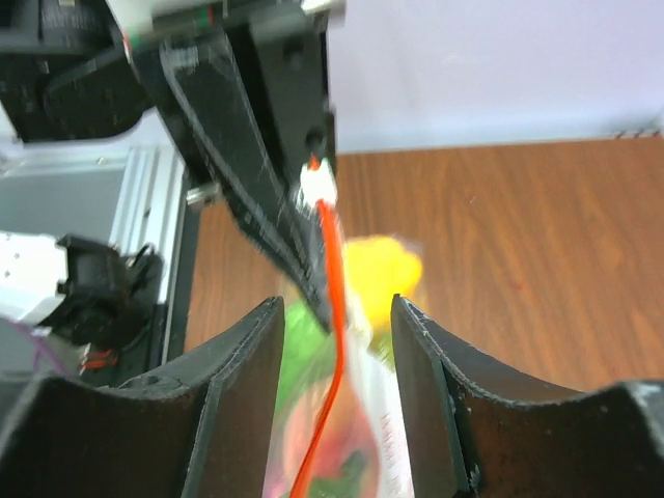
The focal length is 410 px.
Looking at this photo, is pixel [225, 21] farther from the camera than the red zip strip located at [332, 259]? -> No
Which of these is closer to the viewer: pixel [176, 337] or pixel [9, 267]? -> Pixel [9, 267]
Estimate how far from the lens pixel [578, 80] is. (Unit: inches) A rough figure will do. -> 23 inches
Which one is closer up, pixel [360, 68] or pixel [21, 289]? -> Pixel [21, 289]
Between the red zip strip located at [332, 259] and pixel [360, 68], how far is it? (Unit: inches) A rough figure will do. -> 18 inches
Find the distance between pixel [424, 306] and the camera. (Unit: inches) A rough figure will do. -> 20 inches
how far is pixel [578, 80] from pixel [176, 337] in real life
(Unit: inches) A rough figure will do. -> 25 inches
